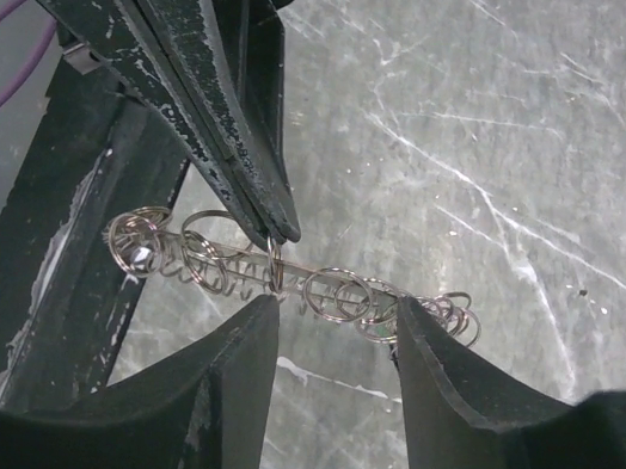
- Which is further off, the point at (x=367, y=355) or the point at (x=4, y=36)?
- the point at (x=4, y=36)
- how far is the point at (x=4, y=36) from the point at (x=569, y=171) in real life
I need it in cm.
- 45.9 cm
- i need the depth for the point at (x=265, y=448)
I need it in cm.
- 35.3 cm
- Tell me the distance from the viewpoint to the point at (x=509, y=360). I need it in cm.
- 35.0 cm
